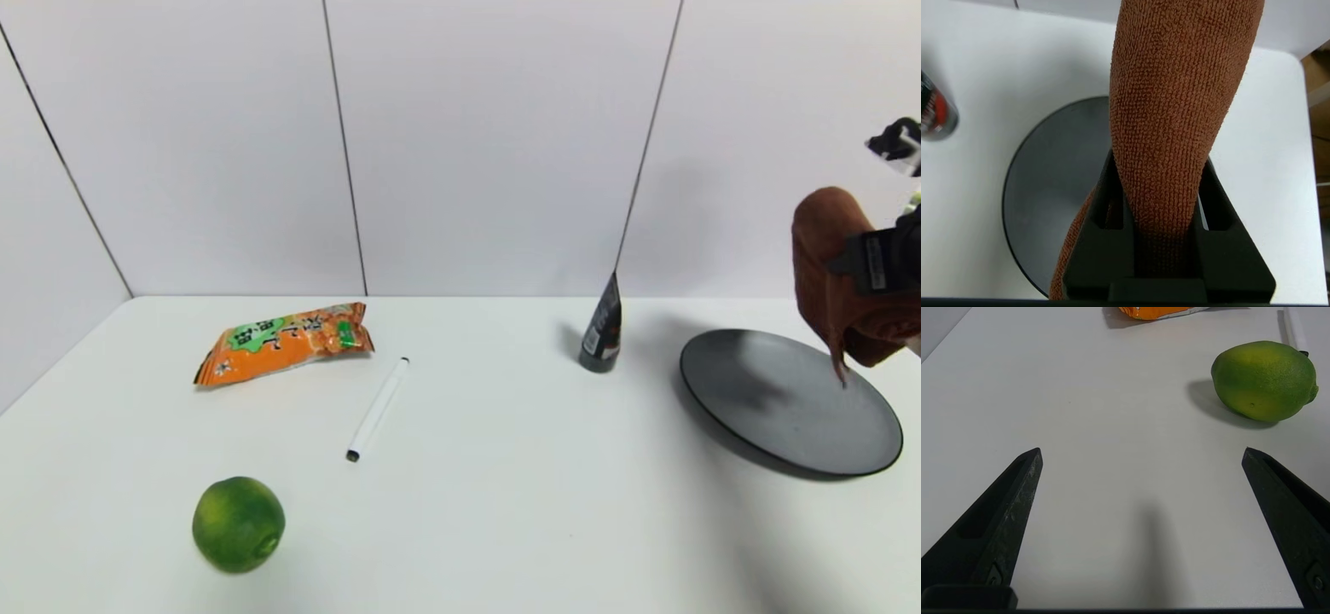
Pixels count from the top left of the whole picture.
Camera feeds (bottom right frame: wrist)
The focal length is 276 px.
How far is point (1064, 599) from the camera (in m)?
0.19
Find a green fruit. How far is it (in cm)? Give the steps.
Location: (1264, 379)
Endpoints: (1255, 341), (1276, 422)
Size in the image = √((1276 − 1255)² + (422 − 341)²) = 84 px
Actual size ≈ 8.1 cm
Distance from the camera = focal length × actual size ÷ size in the image = 276 × 8.1 ÷ 84 = 26.6 cm
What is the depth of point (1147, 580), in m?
0.20
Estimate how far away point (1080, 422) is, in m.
0.31
